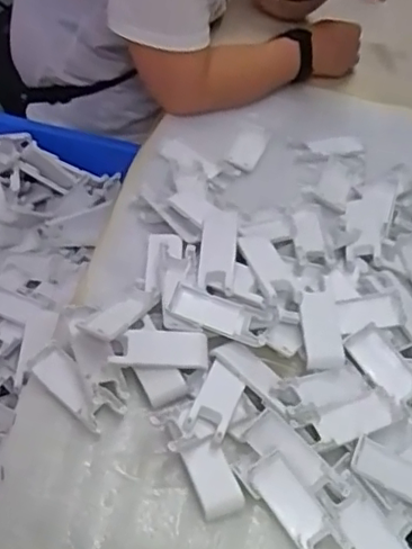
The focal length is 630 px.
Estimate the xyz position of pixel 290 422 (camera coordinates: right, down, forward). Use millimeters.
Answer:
(79, 141, 593)

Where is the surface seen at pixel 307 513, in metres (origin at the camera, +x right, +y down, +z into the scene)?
(0.091, 0.215, 0.553)

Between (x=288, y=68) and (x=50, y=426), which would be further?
(x=288, y=68)

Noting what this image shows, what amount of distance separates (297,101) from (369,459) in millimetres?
534

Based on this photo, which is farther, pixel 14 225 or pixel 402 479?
pixel 14 225

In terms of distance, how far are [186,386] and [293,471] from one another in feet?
0.419

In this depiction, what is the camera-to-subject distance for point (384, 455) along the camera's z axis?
0.590 metres

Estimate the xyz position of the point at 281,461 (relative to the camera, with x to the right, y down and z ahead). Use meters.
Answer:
(0.069, 0.173, 0.573)

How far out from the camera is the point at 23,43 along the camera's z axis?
3.166ft

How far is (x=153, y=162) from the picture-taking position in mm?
806

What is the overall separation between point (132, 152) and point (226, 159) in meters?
0.150

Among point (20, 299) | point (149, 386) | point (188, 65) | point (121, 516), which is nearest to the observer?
point (121, 516)

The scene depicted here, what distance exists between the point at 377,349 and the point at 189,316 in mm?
194

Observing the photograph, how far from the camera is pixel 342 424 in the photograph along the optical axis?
1.965ft

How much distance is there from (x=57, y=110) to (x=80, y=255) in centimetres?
28.4

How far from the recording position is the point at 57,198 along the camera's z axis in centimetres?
91.0

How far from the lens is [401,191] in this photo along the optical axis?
809mm

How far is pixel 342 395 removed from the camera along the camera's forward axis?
622 millimetres

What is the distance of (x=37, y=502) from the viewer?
0.523 m

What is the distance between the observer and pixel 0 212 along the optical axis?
0.852 metres

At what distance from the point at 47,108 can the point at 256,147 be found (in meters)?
0.374

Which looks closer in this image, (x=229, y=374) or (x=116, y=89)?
(x=229, y=374)

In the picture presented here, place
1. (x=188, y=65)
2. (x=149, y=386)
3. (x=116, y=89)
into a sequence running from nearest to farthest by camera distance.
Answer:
(x=149, y=386)
(x=188, y=65)
(x=116, y=89)
